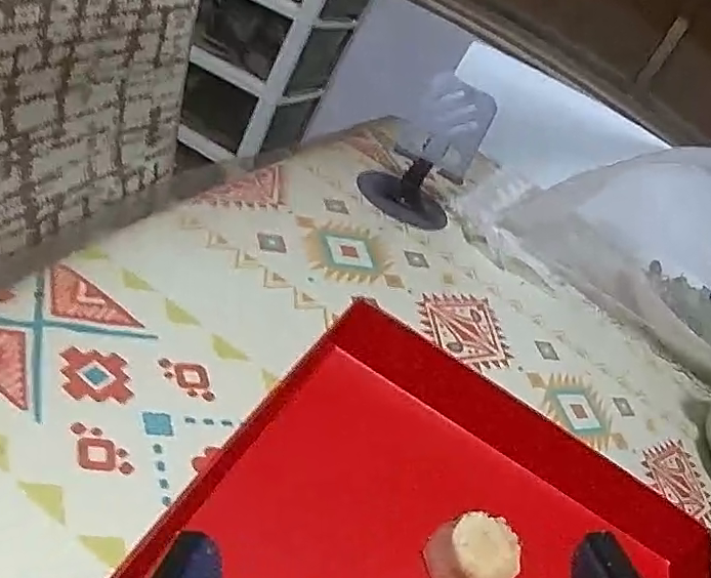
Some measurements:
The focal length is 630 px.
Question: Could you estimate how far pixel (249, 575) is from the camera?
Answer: 0.205 metres

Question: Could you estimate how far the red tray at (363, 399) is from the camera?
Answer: 0.305 metres

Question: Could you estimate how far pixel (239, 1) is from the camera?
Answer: 1.361 metres

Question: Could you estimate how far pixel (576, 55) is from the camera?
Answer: 1.465 metres

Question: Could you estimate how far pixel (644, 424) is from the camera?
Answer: 0.413 metres

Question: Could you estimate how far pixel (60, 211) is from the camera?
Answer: 0.543 metres

